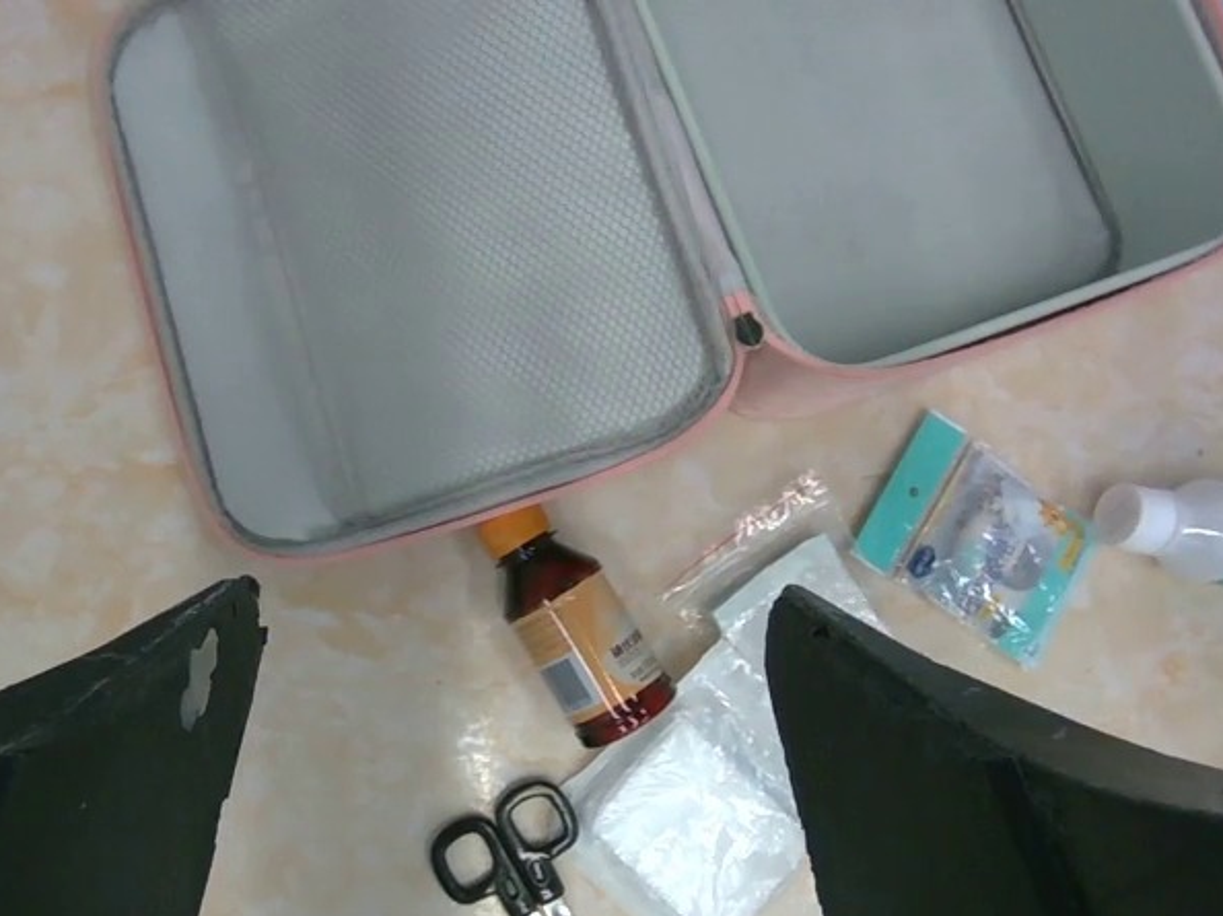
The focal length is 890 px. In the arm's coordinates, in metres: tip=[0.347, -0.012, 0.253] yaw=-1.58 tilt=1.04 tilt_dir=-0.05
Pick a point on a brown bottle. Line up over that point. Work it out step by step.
Brown bottle: pixel (608, 680)
Going straight down, the gripper lands at: (467, 633)
Error right in the image: about 0.053 m
Error up in the image: about -0.019 m
Image right, in the arm's axes = (cos(yaw), sin(yaw)) = (cos(-1.58), sin(-1.58)) = (-0.009, -1.000)
Image up, in the arm's axes = (-sin(yaw), cos(yaw)) = (1.000, -0.009)
Move = error right * image right + error up * image up = 0.053 * (-0.009, -1.000) + (-0.019) * (1.000, -0.009) = (-0.019, -0.053) m
Goal = tip + move = (0.347, -0.012) + (-0.019, -0.053) = (0.328, -0.065) m
Length of the move = sqrt((-0.019)^2 + (-0.053)^2) = 0.056 m
Lined up before moving (within 0.02 m)? 0.056 >= 0.02, so no
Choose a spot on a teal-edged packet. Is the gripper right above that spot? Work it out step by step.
Teal-edged packet: pixel (966, 534)
Going straight down, the gripper lands at: (467, 633)
Error right in the image: about 0.224 m
Error up in the image: about 0.045 m
Image right, in the arm's axes = (cos(yaw), sin(yaw)) = (cos(-1.58), sin(-1.58)) = (-0.009, -1.000)
Image up, in the arm's axes = (-sin(yaw), cos(yaw)) = (1.000, -0.009)
Move = error right * image right + error up * image up = 0.224 * (-0.009, -1.000) + 0.045 * (1.000, -0.009) = (0.043, -0.224) m
Goal = tip + move = (0.347, -0.012) + (0.043, -0.224) = (0.390, -0.236) m
Length of the move = sqrt(0.043^2 + (-0.224)^2) = 0.228 m
Lined up (within 0.02 m)? 0.228 >= 0.02, so no
